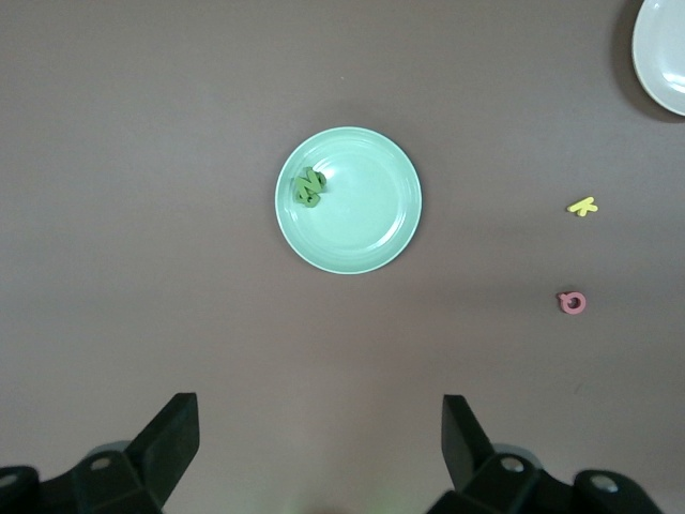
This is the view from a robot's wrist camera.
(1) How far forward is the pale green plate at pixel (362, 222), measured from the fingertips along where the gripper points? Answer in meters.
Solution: 0.436 meters
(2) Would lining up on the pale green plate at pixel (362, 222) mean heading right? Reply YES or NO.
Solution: YES
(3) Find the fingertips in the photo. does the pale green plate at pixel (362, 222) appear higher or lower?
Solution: higher
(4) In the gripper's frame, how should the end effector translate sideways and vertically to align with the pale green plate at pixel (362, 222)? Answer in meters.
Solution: 0.033 meters to the right, then 0.080 meters up
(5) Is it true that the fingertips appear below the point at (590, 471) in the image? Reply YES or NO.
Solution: NO
